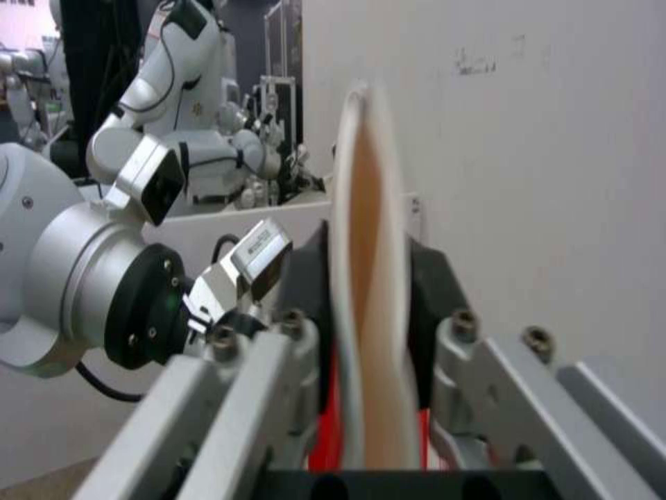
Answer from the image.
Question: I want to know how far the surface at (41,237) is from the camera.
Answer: Around 0.214 metres.

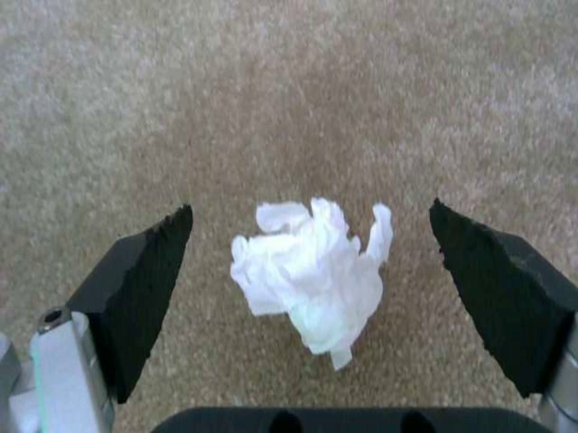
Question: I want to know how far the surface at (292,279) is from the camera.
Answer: Around 0.112 metres.

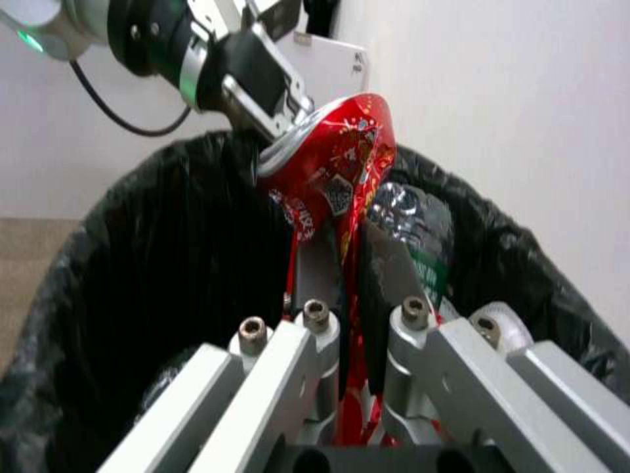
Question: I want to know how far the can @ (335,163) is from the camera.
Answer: Around 0.114 metres.

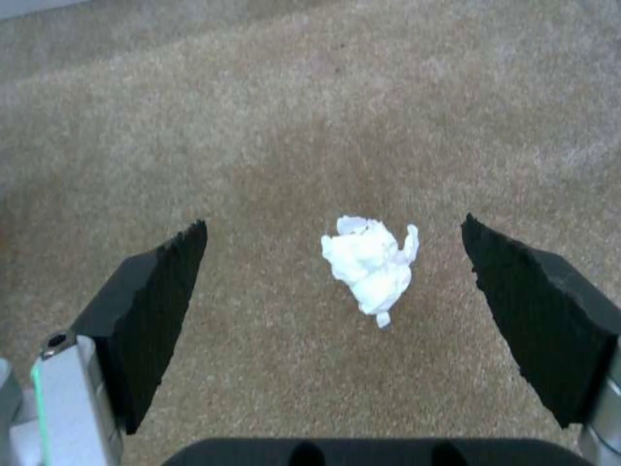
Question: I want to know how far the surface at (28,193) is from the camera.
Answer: Around 0.308 metres.

